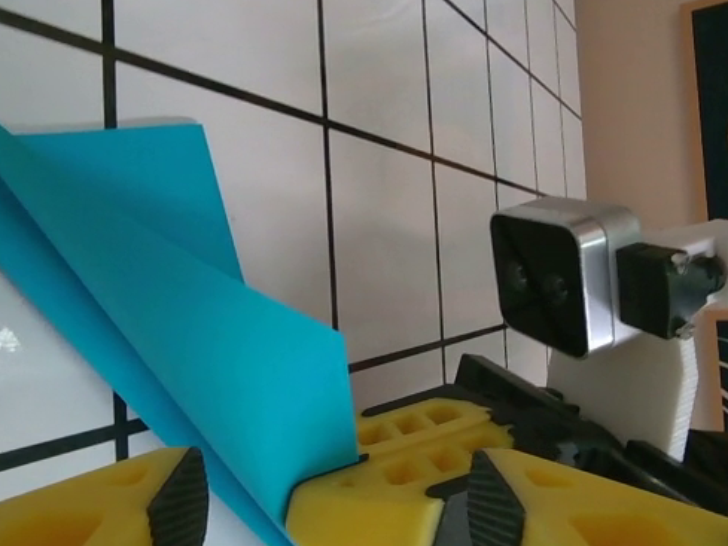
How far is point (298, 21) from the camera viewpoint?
0.224 m

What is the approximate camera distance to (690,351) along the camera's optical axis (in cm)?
16.9

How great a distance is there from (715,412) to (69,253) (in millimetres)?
719

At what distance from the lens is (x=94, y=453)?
0.470ft

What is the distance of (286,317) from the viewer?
0.137 m

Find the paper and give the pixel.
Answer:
(182, 317)

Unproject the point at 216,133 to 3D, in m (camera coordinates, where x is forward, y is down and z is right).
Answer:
(0.184, -0.044, -0.047)

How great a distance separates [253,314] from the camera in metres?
0.134

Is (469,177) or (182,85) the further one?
(469,177)

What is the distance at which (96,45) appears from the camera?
14.8cm

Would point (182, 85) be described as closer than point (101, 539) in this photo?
No

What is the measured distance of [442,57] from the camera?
34.0 centimetres

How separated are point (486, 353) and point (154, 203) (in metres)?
0.262

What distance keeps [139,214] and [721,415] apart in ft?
2.301

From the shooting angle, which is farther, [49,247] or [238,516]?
[238,516]

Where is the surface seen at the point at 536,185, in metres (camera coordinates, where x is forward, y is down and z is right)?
(0.492, -0.073, 0.142)

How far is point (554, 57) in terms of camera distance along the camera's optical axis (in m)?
0.571

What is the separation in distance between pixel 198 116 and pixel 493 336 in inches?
10.41
